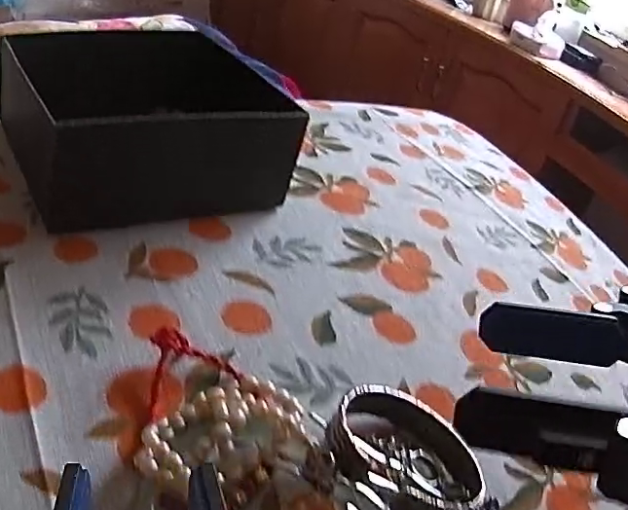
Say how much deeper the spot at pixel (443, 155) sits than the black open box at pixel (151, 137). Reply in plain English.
In this image, the spot at pixel (443, 155) is behind the black open box at pixel (151, 137) by roughly 0.22 metres.
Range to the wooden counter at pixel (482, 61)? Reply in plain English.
The wooden counter at pixel (482, 61) has a depth from the camera of 1.46 metres.
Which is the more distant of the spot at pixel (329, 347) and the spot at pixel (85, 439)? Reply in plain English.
Of the spot at pixel (329, 347) and the spot at pixel (85, 439), the one sitting further away is the spot at pixel (329, 347).
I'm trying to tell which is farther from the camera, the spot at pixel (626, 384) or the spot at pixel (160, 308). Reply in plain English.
Between the spot at pixel (626, 384) and the spot at pixel (160, 308), the greater distance from the camera belongs to the spot at pixel (626, 384).
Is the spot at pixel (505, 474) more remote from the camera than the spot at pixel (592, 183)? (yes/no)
No.
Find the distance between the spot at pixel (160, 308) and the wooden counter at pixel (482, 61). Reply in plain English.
The wooden counter at pixel (482, 61) lies at a distance from the spot at pixel (160, 308) of about 1.43 metres.
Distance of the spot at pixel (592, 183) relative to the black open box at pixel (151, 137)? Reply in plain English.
As the crow flies, the black open box at pixel (151, 137) to the spot at pixel (592, 183) is 1.28 metres.
